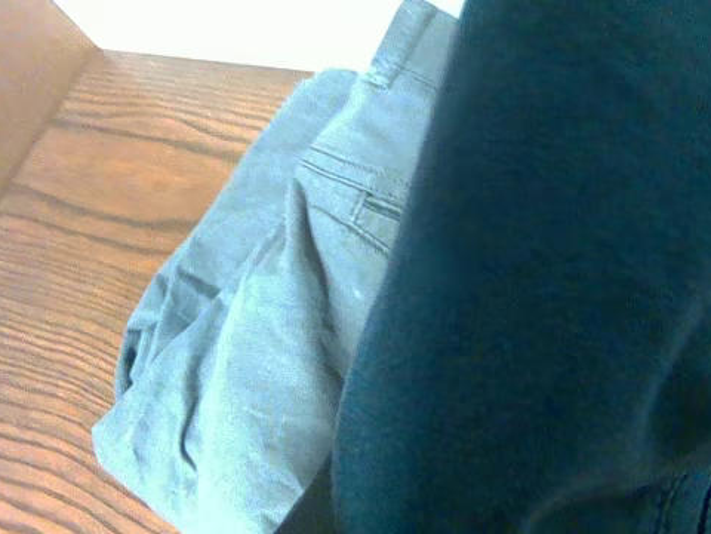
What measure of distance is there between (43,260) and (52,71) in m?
0.16

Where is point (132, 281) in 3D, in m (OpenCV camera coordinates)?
(-0.137, 0.009, 0.308)

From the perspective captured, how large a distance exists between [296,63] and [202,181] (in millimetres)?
104

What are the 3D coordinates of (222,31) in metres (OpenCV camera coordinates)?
(-0.088, -0.157, 0.329)

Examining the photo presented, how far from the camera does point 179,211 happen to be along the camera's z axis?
319 millimetres

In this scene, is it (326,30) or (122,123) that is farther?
(122,123)

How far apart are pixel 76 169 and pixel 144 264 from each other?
4.36 inches

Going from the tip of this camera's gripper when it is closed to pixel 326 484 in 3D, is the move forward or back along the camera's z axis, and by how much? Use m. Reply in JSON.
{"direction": "back", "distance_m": 0.028}

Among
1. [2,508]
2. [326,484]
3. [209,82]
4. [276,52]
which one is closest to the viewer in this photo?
[326,484]

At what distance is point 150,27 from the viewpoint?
354mm

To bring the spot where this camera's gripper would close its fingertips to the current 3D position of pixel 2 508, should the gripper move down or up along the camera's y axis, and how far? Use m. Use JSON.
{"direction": "down", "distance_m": 0.096}

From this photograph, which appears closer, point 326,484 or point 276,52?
point 326,484

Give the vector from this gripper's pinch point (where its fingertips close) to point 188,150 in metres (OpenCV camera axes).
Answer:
(-0.120, -0.113, 0.243)

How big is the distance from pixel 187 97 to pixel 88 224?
0.11 m

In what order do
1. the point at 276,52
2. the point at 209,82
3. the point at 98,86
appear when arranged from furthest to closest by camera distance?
the point at 98,86
the point at 209,82
the point at 276,52

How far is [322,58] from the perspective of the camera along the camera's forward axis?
31.5 cm

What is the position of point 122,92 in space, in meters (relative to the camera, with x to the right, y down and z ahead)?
(-0.178, -0.134, 0.381)

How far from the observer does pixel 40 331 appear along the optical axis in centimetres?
31.3

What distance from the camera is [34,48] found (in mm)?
371

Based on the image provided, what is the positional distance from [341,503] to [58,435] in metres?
0.28

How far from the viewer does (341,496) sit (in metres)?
0.06

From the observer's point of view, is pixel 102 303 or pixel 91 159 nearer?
pixel 102 303

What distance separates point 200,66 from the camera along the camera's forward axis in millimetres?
370

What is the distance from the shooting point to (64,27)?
38.4 centimetres

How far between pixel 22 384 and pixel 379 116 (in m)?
0.26

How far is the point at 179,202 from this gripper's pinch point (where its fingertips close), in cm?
26.8

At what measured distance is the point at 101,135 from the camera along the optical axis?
368 millimetres
